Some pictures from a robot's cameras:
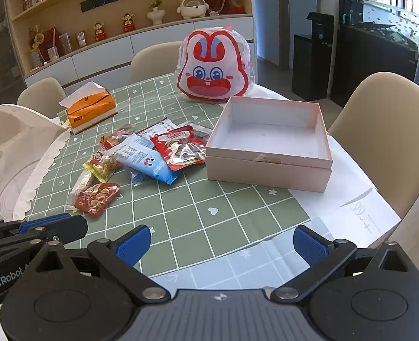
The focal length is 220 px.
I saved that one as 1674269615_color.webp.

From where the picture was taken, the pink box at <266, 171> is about 13.6 inches away.
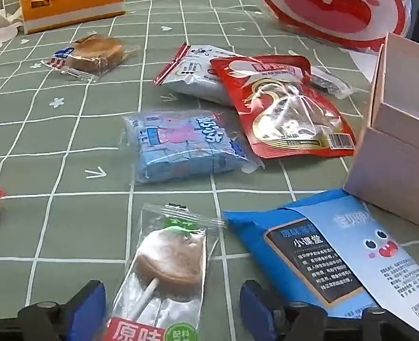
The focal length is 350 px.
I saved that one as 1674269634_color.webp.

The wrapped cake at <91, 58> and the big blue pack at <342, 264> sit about 11.5 inches from each other.
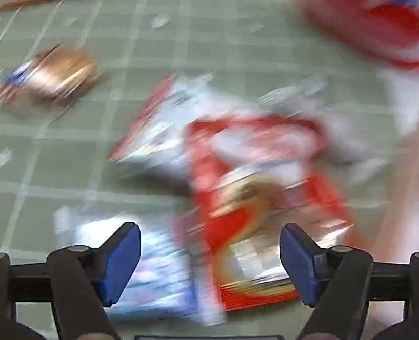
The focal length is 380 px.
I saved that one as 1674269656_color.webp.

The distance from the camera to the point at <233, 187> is 8.8 inches.
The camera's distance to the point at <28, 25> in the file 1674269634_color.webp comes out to 17.3 inches.
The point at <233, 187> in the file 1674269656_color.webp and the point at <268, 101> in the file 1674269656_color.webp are 4.5 inches apart.
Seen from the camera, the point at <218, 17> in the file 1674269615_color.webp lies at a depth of 50.0 inches.
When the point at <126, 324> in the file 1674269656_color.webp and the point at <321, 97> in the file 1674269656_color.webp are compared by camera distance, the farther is the point at <321, 97> in the file 1674269656_color.webp.
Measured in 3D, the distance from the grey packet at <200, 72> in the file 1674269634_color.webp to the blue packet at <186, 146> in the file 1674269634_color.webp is 3.9 inches.
